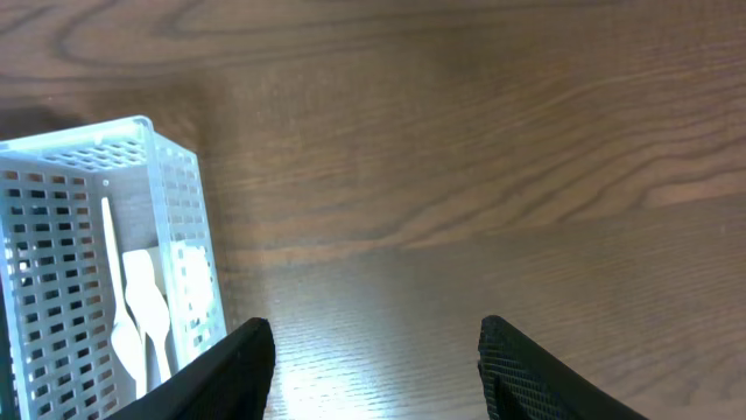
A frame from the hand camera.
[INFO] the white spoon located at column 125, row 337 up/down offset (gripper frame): 177 mm down
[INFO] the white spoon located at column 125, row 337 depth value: 340 mm
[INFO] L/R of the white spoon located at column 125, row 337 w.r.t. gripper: left
